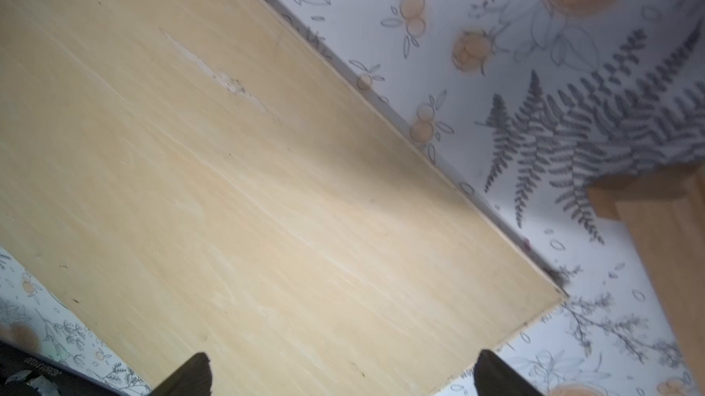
The board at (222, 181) is on the left or the right of the end effector?

left

Gripper-frame vertical error to the board?

25 mm up

Compute the depth of the board in camera coordinates.

185 mm

